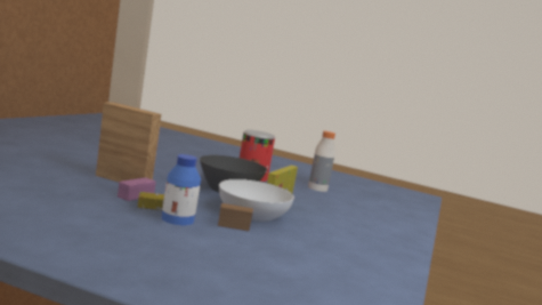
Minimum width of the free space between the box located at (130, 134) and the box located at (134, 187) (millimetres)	17 millimetres
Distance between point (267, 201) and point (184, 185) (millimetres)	227 millimetres
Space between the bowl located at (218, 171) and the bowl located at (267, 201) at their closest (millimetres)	14 millimetres
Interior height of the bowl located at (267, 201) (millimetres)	42 millimetres
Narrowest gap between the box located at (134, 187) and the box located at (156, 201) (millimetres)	11 millimetres
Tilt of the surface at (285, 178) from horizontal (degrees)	89 degrees
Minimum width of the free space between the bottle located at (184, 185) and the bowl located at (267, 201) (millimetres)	61 millimetres
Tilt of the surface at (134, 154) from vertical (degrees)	0 degrees
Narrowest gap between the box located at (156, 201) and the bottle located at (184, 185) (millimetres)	13 millimetres
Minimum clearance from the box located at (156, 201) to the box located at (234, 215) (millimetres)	86 millimetres
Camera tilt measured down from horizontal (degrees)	10 degrees
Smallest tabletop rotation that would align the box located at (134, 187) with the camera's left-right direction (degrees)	60 degrees
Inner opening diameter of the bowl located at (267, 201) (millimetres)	133 millimetres
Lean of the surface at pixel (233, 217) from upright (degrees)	0 degrees
